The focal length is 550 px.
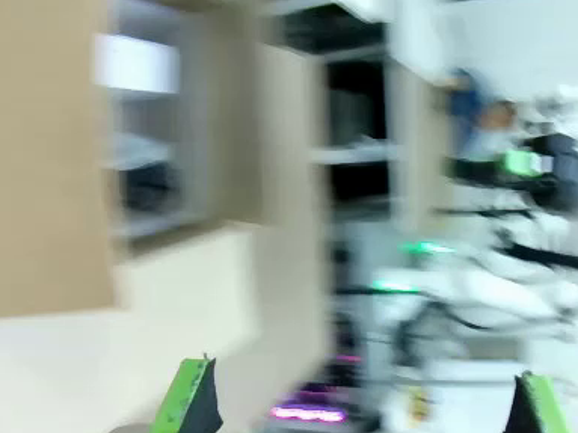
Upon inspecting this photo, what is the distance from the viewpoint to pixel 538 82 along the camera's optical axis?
2.89 metres

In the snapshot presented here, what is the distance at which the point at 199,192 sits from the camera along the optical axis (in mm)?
593

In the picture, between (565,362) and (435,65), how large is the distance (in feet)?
6.25

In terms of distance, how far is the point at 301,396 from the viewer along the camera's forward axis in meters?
2.31

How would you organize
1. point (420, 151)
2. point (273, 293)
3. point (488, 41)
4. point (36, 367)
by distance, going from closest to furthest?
point (36, 367)
point (273, 293)
point (420, 151)
point (488, 41)

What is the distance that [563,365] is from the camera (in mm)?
2834

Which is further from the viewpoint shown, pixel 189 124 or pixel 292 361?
pixel 292 361

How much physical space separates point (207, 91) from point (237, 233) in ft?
0.52

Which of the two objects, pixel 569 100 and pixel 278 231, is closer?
pixel 569 100

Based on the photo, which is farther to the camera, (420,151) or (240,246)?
(420,151)

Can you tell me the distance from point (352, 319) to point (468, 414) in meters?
0.58

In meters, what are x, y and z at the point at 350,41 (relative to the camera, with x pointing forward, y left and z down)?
(2.749, -0.313, -0.915)

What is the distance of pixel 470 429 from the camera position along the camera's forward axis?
6.139 feet

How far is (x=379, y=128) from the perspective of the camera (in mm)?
2733

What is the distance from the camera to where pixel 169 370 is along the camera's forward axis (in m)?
0.47

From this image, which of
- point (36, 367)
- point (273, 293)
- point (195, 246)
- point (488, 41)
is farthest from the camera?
point (488, 41)

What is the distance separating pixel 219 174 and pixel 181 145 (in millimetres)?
54

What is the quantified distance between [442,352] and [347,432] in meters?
0.56

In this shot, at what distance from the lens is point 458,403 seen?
74.72 inches

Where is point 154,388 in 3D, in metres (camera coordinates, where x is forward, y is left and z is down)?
(0.454, 0.119, 0.149)

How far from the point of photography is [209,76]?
57.9 centimetres

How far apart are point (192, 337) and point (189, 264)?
0.07 m

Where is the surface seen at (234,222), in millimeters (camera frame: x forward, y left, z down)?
(594, 59, 6)
